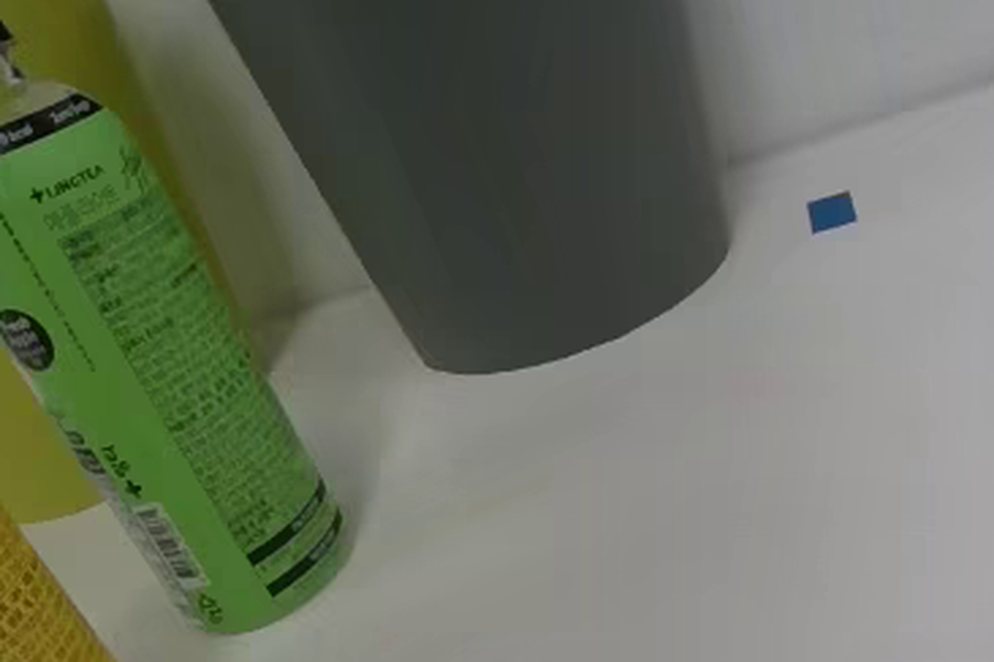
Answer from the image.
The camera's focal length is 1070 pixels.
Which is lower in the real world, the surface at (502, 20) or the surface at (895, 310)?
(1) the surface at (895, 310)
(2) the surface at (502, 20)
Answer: 1
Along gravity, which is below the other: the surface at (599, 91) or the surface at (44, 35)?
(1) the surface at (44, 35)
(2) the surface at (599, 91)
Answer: 2
